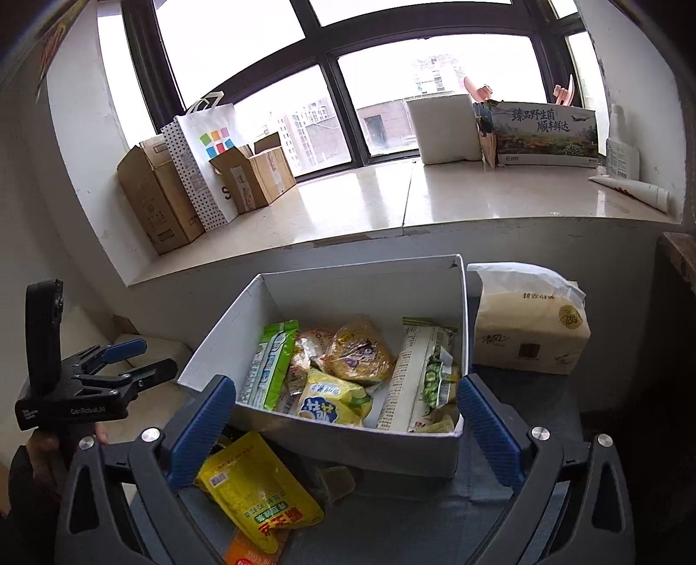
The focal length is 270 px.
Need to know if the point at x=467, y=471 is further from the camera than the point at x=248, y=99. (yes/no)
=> No
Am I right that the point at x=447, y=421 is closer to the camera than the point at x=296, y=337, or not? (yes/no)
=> Yes
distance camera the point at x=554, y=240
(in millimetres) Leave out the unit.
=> 281
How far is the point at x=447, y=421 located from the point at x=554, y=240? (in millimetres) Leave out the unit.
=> 290
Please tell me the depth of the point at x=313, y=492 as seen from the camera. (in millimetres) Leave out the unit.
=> 229
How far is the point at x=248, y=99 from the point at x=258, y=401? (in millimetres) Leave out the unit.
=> 1008
